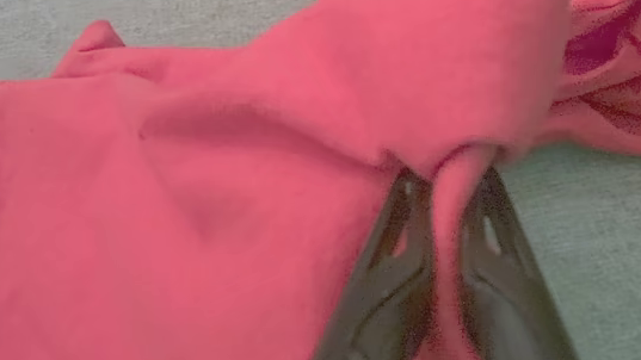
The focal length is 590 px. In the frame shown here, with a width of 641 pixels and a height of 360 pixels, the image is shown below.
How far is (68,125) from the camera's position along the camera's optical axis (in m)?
0.201

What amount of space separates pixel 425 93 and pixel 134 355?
0.364 ft

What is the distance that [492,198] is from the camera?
88mm

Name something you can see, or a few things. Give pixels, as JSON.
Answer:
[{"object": "garment", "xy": [150, 194]}]

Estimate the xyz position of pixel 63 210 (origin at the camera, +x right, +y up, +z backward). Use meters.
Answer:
(-0.075, -0.008, -0.193)

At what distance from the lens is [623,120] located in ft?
0.613

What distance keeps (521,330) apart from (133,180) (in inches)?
5.33

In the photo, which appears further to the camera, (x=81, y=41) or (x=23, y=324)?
(x=81, y=41)

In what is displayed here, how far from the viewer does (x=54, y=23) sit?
0.267 meters

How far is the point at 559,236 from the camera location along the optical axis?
0.613 feet

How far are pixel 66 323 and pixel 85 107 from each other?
66 mm

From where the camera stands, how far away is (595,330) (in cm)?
17.2

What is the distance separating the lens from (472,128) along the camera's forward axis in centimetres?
8.5

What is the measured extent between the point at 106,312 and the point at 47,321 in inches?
0.73

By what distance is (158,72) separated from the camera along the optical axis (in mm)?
205

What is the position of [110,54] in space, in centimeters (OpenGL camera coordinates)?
(-7.2, 4.4, -21.8)
